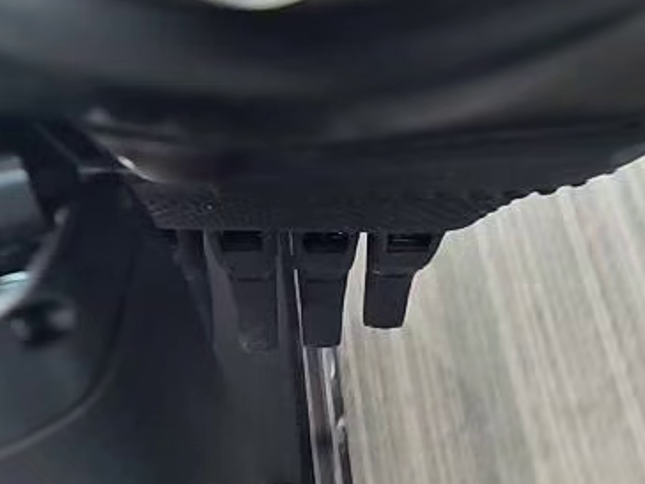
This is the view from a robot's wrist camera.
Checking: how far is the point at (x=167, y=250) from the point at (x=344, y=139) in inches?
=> 1.0 inches
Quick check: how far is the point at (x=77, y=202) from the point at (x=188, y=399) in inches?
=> 1.0 inches
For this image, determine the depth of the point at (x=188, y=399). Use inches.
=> 2.4 inches
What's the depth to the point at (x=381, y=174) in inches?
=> 2.9 inches
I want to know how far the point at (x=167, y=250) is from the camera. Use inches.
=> 2.5 inches
